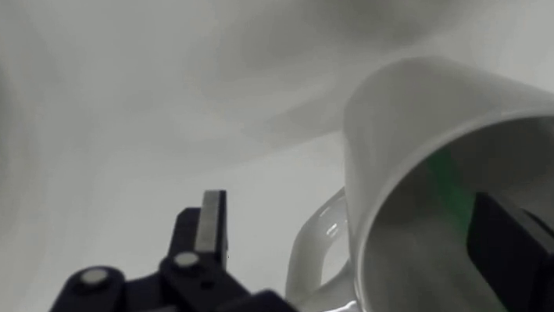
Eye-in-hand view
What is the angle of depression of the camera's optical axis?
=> 67°
